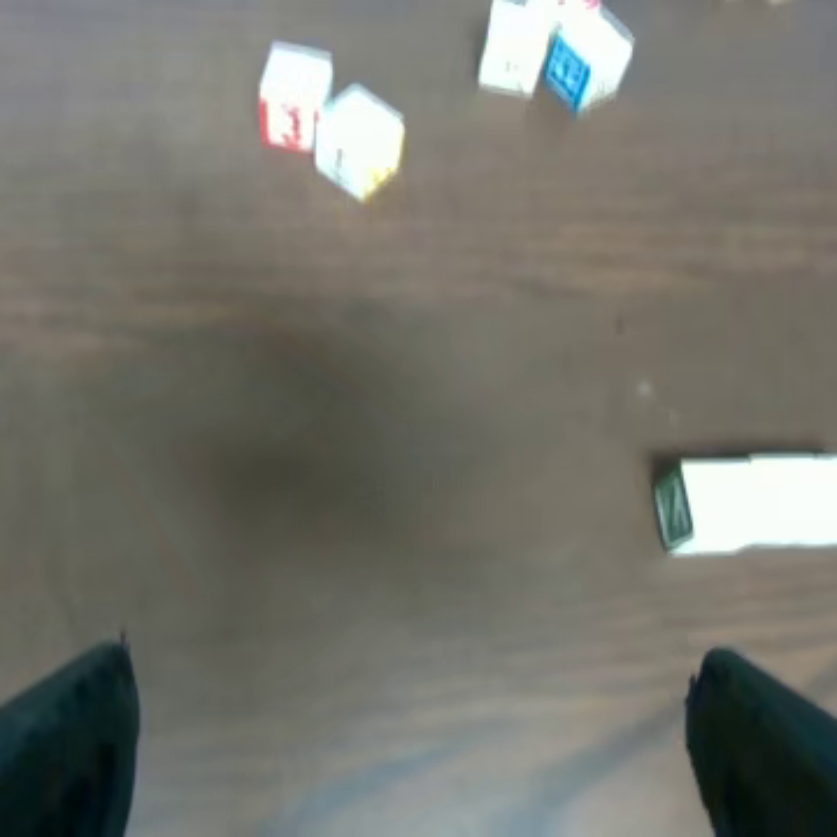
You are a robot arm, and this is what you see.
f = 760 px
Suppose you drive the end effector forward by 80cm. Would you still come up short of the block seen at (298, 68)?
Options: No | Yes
No
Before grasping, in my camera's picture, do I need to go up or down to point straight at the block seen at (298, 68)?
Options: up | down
up
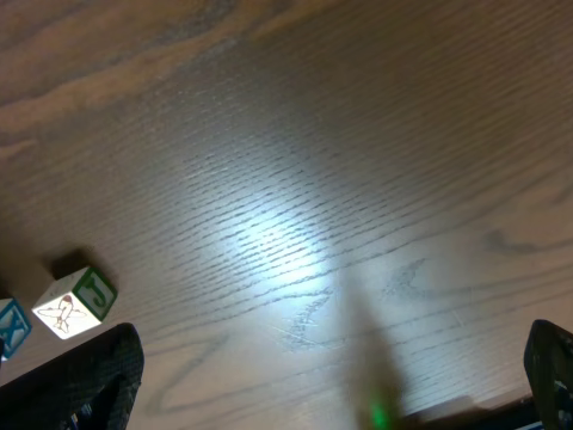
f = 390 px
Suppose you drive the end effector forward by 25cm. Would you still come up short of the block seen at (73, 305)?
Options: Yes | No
No
